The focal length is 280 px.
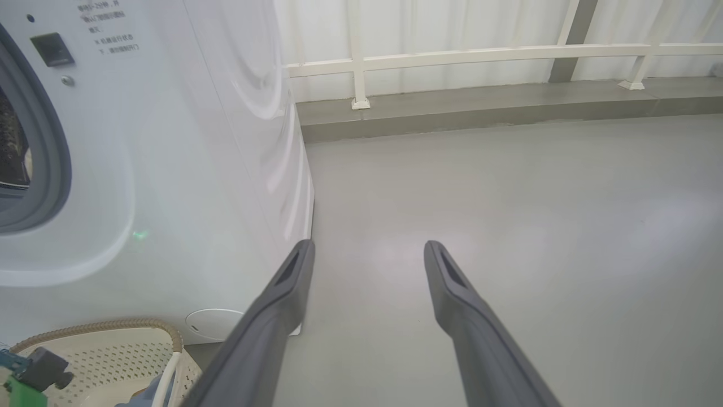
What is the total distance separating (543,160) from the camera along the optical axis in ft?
2.854

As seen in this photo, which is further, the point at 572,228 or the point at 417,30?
the point at 417,30

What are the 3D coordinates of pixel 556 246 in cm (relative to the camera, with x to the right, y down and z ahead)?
(44.0, 4.6, 61.4)

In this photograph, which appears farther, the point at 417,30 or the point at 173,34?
the point at 417,30

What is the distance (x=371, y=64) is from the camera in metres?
1.007

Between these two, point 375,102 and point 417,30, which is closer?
point 417,30

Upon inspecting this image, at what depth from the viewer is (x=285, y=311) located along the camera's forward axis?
0.250 feet

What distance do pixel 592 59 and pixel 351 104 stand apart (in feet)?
3.447

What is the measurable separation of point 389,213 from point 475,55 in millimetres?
754

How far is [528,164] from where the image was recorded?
85.7 cm

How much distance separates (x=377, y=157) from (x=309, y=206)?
361 millimetres

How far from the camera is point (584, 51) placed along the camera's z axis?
1.036 metres

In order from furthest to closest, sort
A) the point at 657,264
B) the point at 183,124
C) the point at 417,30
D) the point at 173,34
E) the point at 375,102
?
the point at 375,102
the point at 417,30
the point at 657,264
the point at 183,124
the point at 173,34

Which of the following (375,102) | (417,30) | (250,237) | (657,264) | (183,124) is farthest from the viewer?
(375,102)

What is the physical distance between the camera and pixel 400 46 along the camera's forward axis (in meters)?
1.018

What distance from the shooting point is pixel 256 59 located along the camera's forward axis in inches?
14.88

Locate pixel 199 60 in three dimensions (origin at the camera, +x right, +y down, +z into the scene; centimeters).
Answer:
(-13.4, -13.8, 22.7)

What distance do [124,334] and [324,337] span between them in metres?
0.299

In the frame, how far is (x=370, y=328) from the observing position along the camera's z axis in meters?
0.504

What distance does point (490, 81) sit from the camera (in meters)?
1.165

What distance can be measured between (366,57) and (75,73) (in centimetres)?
99.3

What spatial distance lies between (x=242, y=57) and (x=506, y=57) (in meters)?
1.088

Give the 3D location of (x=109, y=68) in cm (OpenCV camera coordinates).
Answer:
(-18.2, -11.4, 19.4)
